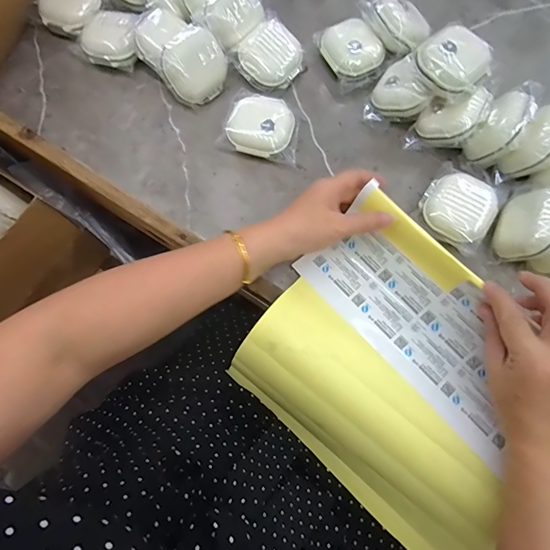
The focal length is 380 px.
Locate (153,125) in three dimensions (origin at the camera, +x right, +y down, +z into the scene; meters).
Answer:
(-0.154, -0.188, 0.481)

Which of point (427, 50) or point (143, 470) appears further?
point (427, 50)

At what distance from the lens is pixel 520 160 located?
16.30 inches

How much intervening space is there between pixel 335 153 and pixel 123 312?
1.011ft

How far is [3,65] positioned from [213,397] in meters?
0.53

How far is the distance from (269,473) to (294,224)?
0.24m

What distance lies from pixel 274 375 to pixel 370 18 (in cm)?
43.4

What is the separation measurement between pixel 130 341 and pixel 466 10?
60.9 cm

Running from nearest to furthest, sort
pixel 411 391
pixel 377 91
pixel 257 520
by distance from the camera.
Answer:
pixel 257 520
pixel 411 391
pixel 377 91

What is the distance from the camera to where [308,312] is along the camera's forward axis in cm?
38.1

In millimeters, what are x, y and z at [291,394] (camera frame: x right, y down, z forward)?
(16, 120, 382)

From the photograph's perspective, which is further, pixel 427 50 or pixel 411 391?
pixel 427 50

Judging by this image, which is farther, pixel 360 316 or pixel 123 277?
pixel 360 316

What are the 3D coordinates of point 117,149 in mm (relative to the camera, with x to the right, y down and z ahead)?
(-196, -156, 474)

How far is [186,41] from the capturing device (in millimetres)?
444

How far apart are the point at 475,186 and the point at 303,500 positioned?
37.3 centimetres

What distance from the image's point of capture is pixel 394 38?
1.490ft

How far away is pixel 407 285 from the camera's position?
39.8cm

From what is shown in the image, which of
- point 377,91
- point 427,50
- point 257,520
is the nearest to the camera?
point 257,520

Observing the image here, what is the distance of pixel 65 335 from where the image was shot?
0.29 meters

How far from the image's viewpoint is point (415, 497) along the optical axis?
15.10 inches

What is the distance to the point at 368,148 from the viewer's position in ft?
1.54

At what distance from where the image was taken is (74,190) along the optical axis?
0.67 metres
